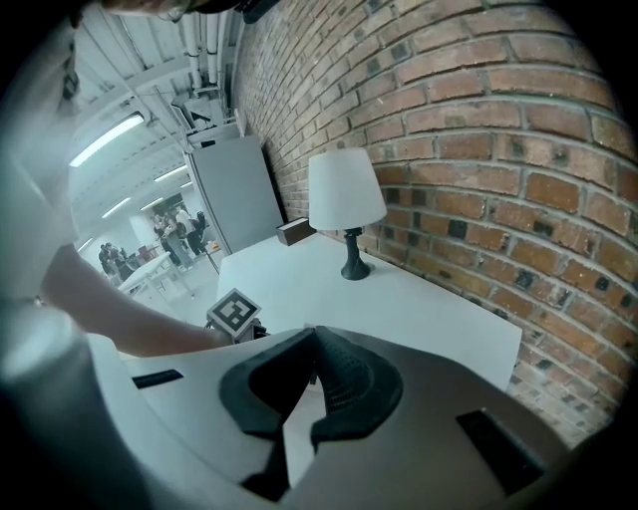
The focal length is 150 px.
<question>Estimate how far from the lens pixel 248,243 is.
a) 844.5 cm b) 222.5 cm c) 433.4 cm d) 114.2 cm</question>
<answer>d)</answer>
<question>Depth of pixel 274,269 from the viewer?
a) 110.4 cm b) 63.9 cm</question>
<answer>b)</answer>
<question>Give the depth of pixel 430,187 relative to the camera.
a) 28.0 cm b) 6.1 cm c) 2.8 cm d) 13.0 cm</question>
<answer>a)</answer>
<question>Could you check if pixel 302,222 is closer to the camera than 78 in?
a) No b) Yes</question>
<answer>b)</answer>
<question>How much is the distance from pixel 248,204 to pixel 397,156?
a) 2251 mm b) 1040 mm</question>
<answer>b)</answer>
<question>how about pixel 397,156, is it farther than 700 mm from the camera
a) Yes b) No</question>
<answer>b)</answer>
